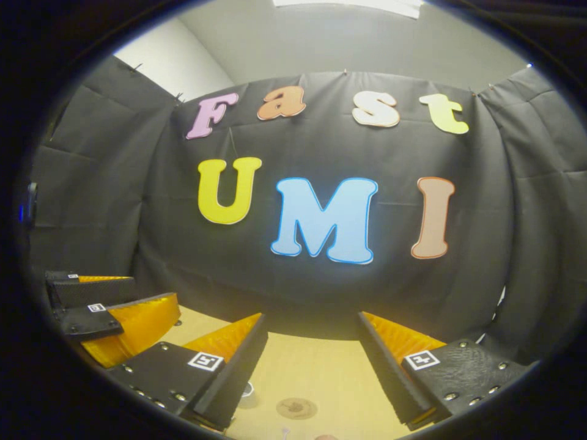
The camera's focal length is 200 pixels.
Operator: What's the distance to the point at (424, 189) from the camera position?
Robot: 50.1 cm.
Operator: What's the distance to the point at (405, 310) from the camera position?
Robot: 50.0 cm.
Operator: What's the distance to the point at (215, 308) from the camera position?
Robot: 68.9 cm.
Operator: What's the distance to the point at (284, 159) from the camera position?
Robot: 65.3 cm.
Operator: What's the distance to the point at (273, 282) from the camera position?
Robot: 62.3 cm.
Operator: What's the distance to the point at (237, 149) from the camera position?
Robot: 71.8 cm.
